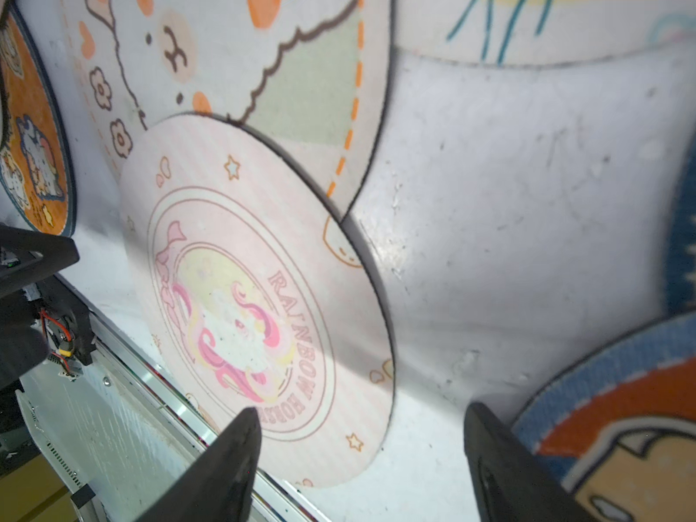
Q: Estimate how far from the lens the spot at pixel (399,109) is.
A: 8 centimetres
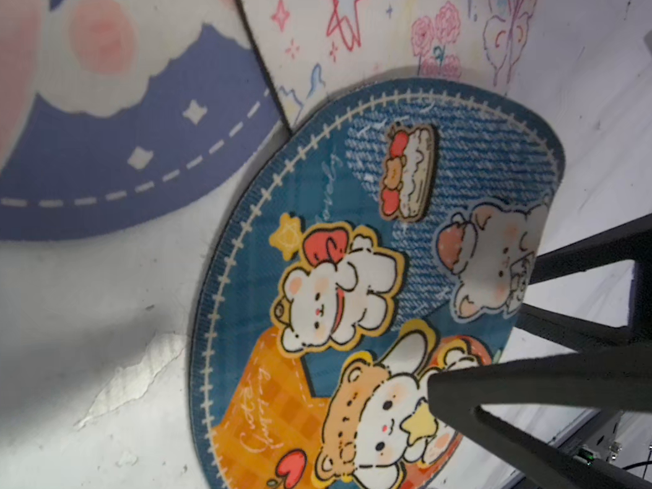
Q: Estimate how far from the lens the spot at pixel (334,488) is.
A: 18 centimetres
